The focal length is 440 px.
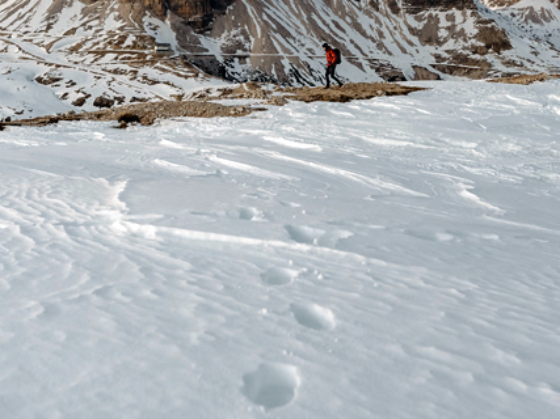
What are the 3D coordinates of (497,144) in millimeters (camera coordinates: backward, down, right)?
(-8997, -1264, 4213)

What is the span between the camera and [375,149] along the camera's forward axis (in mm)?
8680

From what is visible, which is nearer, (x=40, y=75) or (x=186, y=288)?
(x=186, y=288)

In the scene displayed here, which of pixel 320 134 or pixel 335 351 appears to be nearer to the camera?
pixel 335 351

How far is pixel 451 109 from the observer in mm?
12466

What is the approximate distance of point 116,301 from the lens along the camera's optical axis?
7.67 ft

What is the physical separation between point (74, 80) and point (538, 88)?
51182 millimetres

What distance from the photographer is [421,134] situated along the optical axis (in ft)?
32.7

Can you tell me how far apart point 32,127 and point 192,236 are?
10.7m

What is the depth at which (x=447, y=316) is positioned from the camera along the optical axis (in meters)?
2.41

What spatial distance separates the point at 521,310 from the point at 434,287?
46cm

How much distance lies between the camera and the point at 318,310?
2.39m

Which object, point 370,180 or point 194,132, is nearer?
point 370,180

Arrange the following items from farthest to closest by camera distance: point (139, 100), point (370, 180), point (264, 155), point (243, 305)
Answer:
point (139, 100), point (264, 155), point (370, 180), point (243, 305)

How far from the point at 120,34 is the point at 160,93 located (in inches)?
1201

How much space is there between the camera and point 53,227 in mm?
3662

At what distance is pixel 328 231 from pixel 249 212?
88cm

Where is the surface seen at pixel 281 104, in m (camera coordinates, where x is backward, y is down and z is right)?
(-14.25, -3.39, 0.02)

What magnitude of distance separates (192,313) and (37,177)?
443 cm

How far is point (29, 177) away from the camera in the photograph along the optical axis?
5.57 meters

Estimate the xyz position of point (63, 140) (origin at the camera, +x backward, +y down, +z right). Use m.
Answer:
(-10.08, -1.63, -5.12)

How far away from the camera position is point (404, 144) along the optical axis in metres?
9.14

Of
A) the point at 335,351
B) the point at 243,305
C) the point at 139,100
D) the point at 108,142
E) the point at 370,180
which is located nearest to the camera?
the point at 335,351
